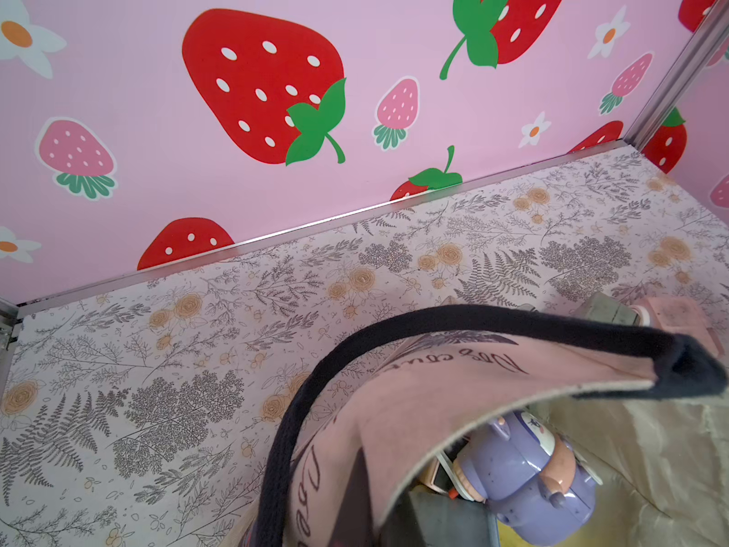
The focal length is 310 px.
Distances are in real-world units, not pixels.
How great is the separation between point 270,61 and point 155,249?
0.312 metres

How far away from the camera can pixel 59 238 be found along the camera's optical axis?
0.426 metres

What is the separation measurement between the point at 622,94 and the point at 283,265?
671 mm

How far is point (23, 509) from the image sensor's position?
34.0 centimetres

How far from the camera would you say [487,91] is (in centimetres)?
45.7

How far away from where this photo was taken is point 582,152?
593 mm

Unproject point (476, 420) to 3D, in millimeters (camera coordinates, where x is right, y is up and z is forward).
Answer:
(30, -37, 79)

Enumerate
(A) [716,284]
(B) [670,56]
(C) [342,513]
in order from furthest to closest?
(B) [670,56] → (A) [716,284] → (C) [342,513]

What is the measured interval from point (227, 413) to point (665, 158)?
0.902 metres

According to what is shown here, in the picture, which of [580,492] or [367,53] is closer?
[580,492]

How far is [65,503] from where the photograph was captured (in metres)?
0.340

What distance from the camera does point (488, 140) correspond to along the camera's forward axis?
524 millimetres

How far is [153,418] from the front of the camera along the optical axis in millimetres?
379

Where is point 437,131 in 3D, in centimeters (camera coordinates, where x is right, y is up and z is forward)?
(11.5, 20.7, 48.0)

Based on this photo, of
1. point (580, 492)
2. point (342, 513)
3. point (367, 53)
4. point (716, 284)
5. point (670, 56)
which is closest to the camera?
point (342, 513)

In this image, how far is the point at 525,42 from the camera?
1.382ft

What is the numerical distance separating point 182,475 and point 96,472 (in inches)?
3.93

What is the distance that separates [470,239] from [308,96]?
0.302 meters

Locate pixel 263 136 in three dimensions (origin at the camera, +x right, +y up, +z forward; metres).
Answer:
(-0.129, 0.165, 0.410)

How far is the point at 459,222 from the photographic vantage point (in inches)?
20.04

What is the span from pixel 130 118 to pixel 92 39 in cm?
6.8

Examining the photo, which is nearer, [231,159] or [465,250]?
[231,159]

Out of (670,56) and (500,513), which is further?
(670,56)
